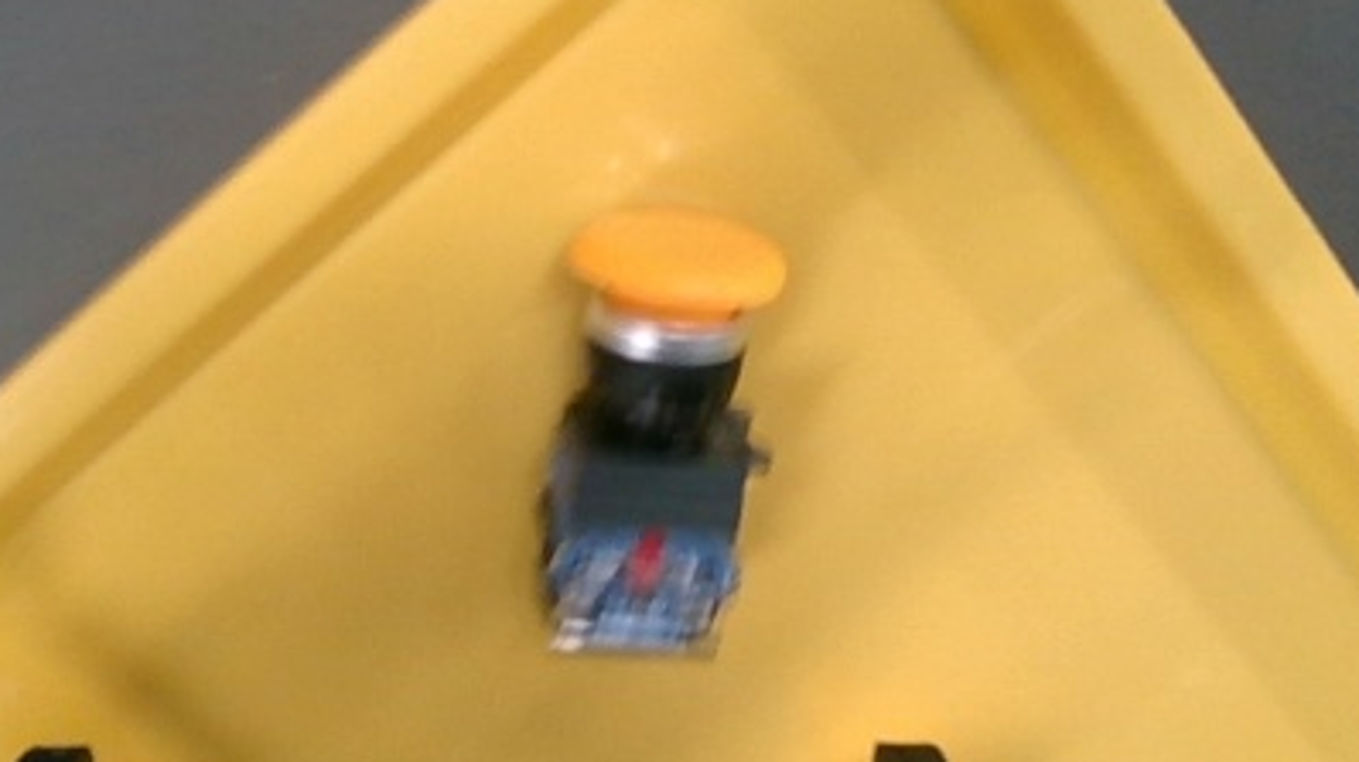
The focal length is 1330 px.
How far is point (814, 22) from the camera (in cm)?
25.3
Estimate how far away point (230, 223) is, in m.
0.23
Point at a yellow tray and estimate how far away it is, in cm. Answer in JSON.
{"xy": [1118, 517], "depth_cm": 28.8}
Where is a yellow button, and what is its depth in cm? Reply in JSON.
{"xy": [653, 261], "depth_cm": 23.8}
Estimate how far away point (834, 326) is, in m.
0.27
